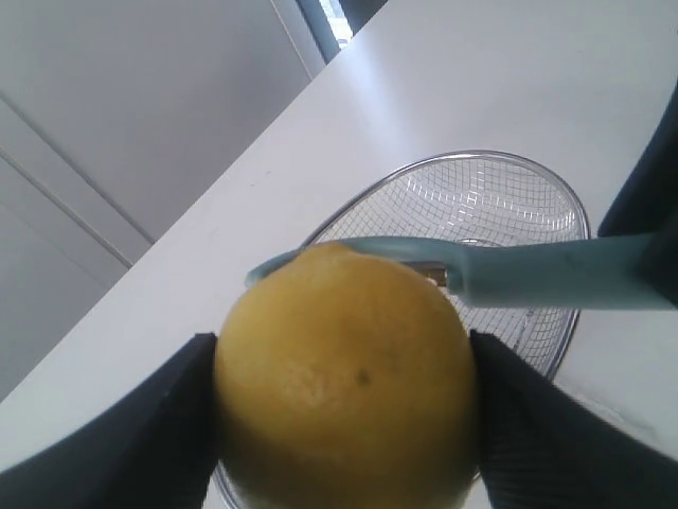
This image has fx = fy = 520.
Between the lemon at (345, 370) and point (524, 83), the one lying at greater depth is point (524, 83).
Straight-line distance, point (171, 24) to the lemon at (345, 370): 42in.
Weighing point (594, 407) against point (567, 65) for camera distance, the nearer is point (594, 407).
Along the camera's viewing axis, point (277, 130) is 29in out.
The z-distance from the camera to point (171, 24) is 40in.
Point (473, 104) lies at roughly 22in from the camera.
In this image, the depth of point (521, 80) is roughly 22in.
